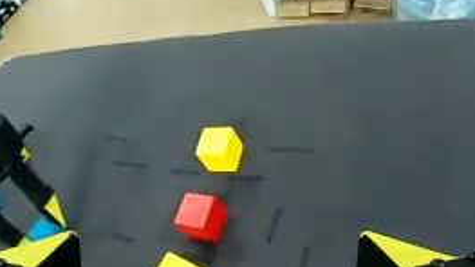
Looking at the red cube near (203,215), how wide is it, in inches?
Roughly 1.5 inches
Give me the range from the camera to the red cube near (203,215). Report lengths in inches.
Roughly 11.7 inches
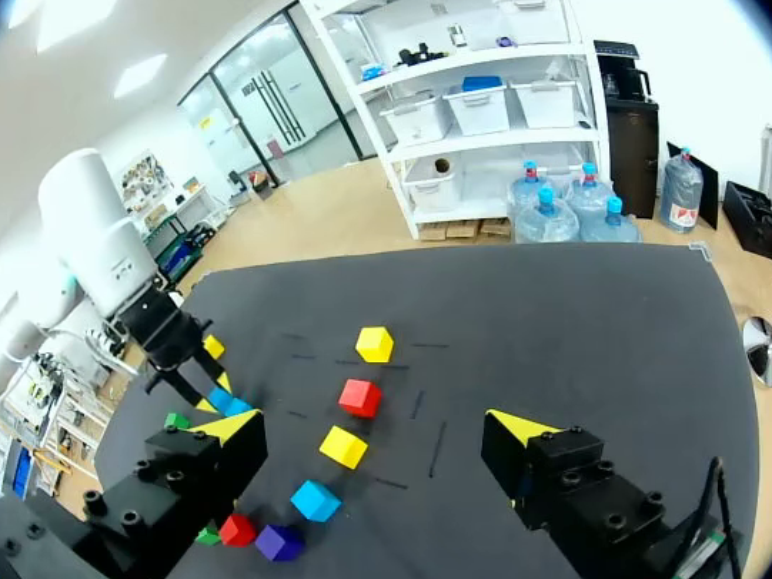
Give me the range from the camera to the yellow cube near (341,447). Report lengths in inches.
Roughly 10.5 inches
